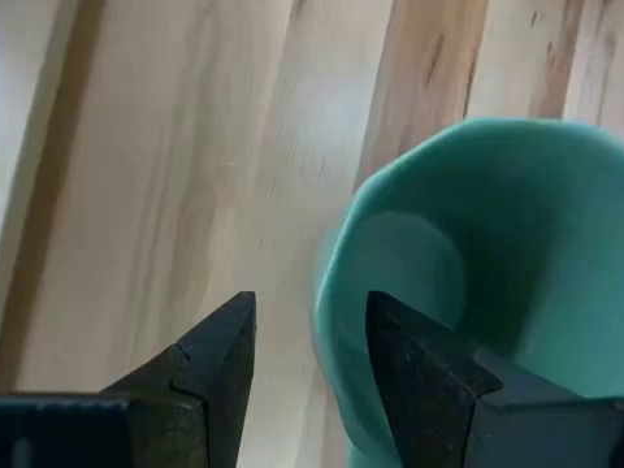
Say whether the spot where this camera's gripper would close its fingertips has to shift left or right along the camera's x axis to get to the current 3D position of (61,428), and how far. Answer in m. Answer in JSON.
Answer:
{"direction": "left", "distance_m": 0.022}

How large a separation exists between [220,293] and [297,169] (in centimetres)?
6.4

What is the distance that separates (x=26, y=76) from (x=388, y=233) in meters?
0.14

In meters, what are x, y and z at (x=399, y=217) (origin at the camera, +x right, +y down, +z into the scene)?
(0.035, -0.007, 0.172)

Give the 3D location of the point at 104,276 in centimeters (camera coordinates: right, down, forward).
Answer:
(-8.9, 1.8, 17.3)

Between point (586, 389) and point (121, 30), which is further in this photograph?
point (121, 30)

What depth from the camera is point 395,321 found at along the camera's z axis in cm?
8.7

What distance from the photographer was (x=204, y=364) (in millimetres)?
65

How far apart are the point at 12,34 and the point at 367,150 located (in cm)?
14.0

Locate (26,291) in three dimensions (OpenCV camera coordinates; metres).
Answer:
(-0.121, 0.025, 0.168)

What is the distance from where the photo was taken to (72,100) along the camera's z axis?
175 mm

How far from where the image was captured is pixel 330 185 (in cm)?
18.8

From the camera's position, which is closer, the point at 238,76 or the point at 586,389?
the point at 586,389

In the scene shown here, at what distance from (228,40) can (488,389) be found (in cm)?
17.5

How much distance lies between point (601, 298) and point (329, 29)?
0.15 meters

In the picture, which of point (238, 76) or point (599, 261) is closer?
point (599, 261)

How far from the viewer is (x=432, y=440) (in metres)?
0.07

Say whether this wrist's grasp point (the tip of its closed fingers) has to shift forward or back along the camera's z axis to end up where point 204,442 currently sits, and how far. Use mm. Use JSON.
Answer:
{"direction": "back", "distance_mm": 57}

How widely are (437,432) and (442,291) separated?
0.11m

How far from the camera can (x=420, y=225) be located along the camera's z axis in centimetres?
17.3

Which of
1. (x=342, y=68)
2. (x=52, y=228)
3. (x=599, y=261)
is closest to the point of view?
(x=599, y=261)

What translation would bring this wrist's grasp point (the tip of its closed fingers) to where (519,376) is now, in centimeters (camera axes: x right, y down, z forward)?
(3.0, 0.2, -4.4)

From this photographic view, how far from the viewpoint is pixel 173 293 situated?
17.7 centimetres

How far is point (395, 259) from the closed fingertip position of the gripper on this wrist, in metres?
0.07

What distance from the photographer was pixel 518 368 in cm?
6.9

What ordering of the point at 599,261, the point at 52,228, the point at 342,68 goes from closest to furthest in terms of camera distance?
the point at 599,261, the point at 52,228, the point at 342,68

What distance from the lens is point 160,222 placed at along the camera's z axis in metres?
0.18
